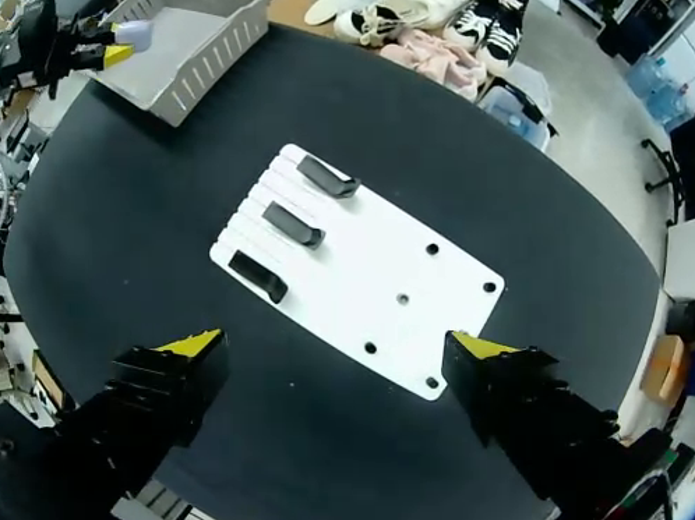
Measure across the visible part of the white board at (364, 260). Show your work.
Actual size ≈ 15.9 cm
Edges: (316, 335), (398, 209)
Size in the image = √((398 − 316)² + (335 − 209)²) = 150 px
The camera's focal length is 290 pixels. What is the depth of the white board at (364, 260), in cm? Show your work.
Distance = focal length × actual size / size in the image = 290 × 15.9 / 150 = 30.7 cm
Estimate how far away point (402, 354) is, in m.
0.281
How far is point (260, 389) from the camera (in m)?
0.284
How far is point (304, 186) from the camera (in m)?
0.320
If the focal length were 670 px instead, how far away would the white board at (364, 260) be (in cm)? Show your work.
Distance = focal length × actual size / size in the image = 670 × 15.9 / 150 = 71.0 cm
